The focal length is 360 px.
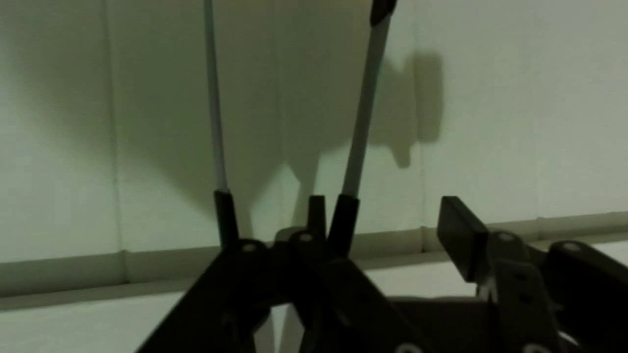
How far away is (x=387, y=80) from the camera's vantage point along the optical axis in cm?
21.0

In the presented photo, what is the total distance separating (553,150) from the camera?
0.24 metres

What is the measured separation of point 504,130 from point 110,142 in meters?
0.23

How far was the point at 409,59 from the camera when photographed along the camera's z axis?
212 millimetres

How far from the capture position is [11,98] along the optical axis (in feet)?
0.57

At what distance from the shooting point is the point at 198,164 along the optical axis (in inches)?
7.53

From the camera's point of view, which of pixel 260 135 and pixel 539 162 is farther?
pixel 539 162

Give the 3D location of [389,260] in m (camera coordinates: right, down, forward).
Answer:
(0.042, 0.048, 0.206)

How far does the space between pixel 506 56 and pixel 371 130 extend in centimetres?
10.0

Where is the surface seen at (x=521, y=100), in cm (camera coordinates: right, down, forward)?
(13.0, -4.9, 22.9)

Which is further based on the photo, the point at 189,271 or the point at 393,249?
the point at 393,249

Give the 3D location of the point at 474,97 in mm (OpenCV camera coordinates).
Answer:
(97, -50, 222)

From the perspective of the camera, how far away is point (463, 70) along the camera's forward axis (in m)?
0.22

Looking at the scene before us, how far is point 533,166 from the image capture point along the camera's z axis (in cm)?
23.3

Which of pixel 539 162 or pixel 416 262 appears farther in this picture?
pixel 539 162

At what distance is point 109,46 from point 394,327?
18.7 centimetres

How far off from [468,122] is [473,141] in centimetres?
1.2

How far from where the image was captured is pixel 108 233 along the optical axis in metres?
0.18

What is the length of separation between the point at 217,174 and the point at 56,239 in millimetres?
84

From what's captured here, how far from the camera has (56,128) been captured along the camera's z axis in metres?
0.18

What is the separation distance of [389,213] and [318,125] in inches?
2.63
